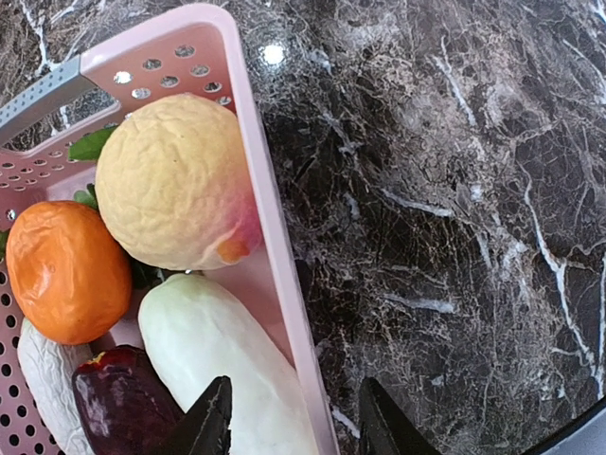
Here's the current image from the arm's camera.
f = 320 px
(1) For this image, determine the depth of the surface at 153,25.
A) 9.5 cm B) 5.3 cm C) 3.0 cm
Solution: A
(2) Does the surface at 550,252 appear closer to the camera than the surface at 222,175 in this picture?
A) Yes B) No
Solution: B
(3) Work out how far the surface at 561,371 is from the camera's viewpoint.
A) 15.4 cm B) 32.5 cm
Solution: A
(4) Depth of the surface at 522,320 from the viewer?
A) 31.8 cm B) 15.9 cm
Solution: B
